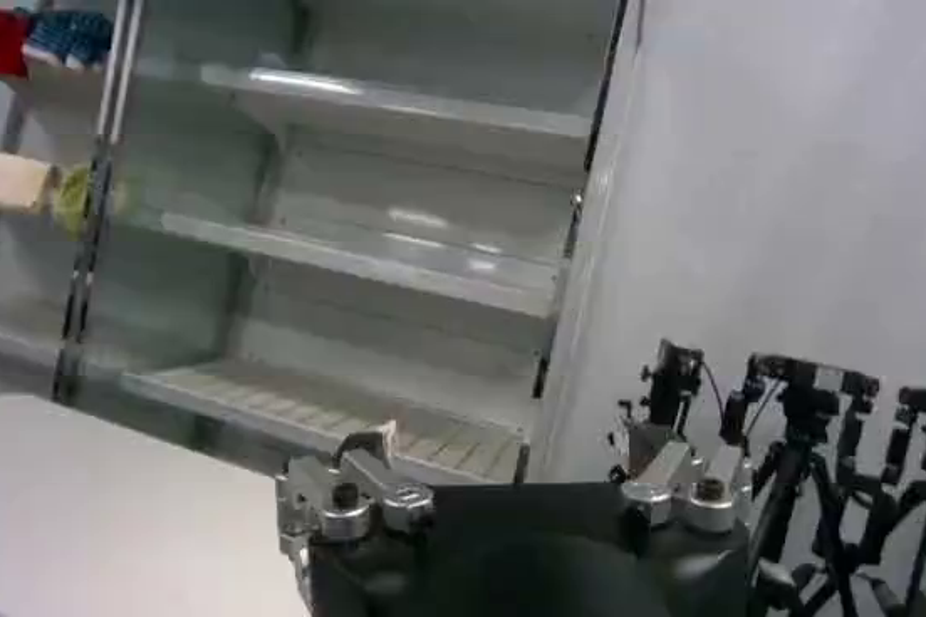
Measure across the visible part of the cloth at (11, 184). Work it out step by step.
Real span: about 12.6 cm
Opposite edges: (9, 208), (15, 156)
Span in pixels = sqrt((15 - 9)^2 + (208 - 156)^2) = 52 px
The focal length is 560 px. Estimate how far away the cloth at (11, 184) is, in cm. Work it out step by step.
Depth = focal length * real span / span in pixels = 560 * 12.6 / 52 = 135.7 cm
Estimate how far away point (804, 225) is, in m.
1.46
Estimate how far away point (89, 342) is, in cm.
115.0
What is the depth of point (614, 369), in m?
1.50
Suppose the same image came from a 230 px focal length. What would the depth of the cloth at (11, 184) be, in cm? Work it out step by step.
Depth = focal length * real span / span in pixels = 230 * 12.6 / 52 = 55.7 cm
